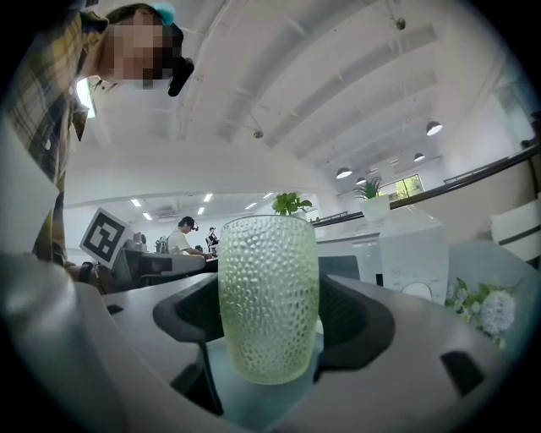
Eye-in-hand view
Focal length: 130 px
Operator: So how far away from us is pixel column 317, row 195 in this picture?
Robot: 5.55 metres.
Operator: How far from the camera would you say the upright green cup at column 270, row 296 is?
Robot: 0.06 metres.
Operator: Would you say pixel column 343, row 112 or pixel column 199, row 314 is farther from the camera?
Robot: Pixel column 343, row 112.
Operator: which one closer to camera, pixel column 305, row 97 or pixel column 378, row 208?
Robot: Pixel column 378, row 208.
